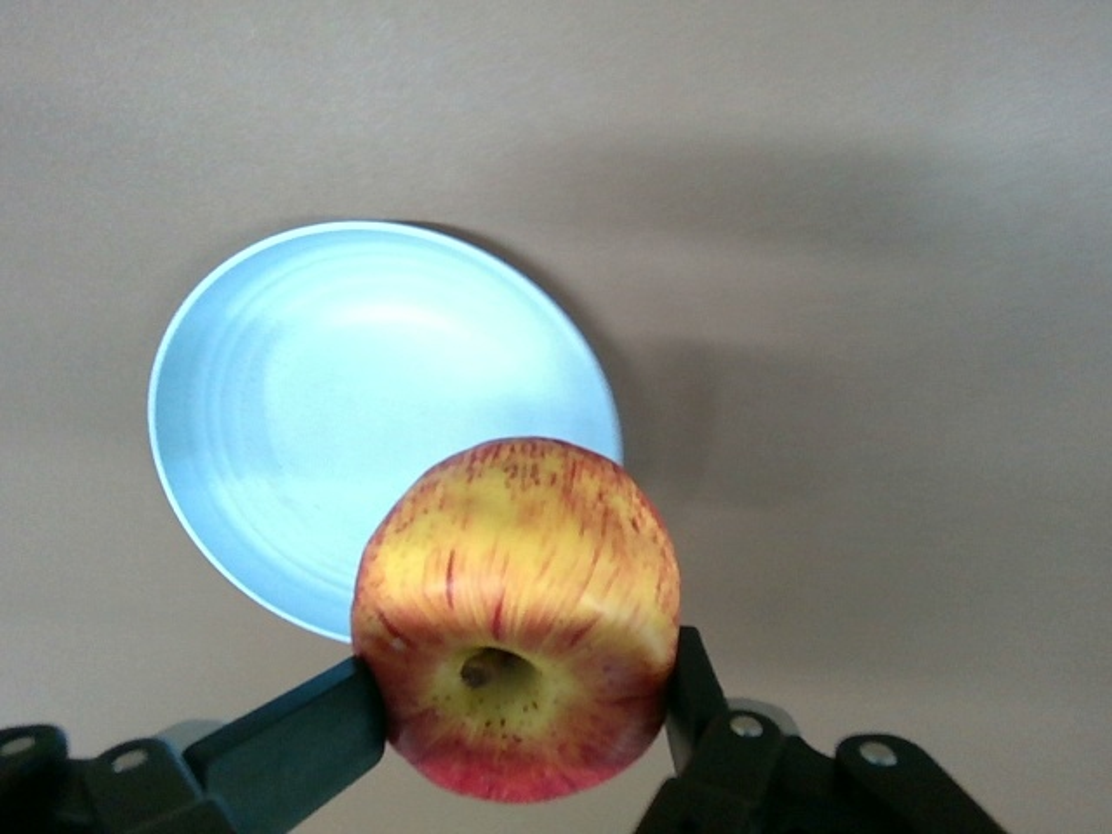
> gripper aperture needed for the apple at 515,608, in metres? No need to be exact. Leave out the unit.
0.06
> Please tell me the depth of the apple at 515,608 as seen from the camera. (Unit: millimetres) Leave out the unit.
117
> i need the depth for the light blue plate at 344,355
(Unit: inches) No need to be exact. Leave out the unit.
11
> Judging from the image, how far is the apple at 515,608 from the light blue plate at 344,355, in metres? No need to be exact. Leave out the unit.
0.20
